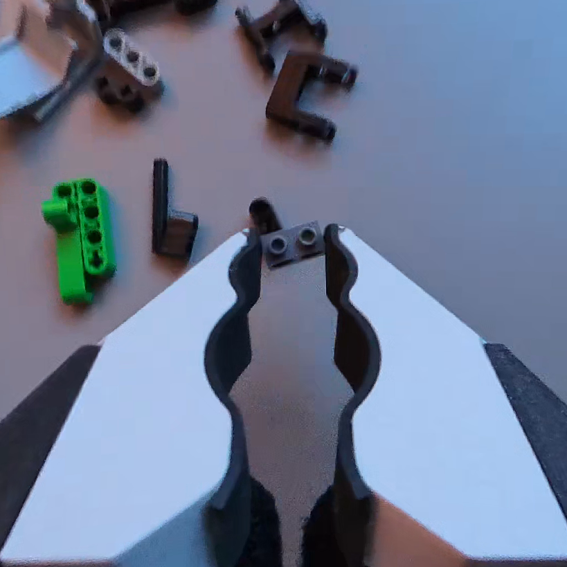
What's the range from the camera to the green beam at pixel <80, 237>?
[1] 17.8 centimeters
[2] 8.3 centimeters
1
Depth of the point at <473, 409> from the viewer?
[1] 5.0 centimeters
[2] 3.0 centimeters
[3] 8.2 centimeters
3
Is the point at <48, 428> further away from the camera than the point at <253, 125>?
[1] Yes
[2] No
2
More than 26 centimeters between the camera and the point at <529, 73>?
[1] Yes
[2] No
2
